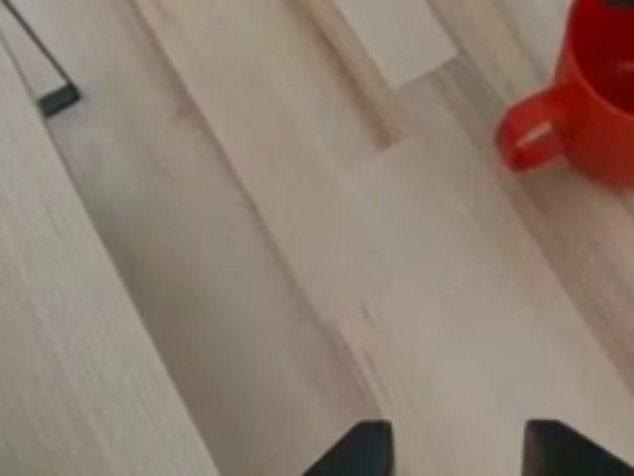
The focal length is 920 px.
Q1. How far from the camera would you say the point at (26, 12) is?
A: 542 mm B: 1114 mm C: 777 mm
A1. A

Q2. Who's farther from the camera here, the point at (325, 147) or the point at (108, 378)?
A: the point at (325, 147) B: the point at (108, 378)
A2. A

Q3. What is the depth value of the point at (567, 376)?
A: 693 mm B: 438 mm
A3. B

Q4. I want to know how far the point at (373, 266) is from the camera.
A: 468 mm B: 1021 mm
A4. A

Q5. If I'm looking through this camera, how far away is the point at (333, 1)?
A: 369 mm B: 520 mm
A5. B

Q6. What's the spatial distance between the point at (333, 1) and the point at (108, 378)?
A: 438 mm B: 285 mm
A6. B

Q7. I'm wondering how far the point at (305, 285) is from the point at (373, 266).
A: 78 mm B: 170 mm C: 36 mm D: 17 mm
A7. C

Q8. Depth to the point at (305, 285), please.
A: 296 mm B: 186 mm C: 469 mm D: 117 mm
A8. C

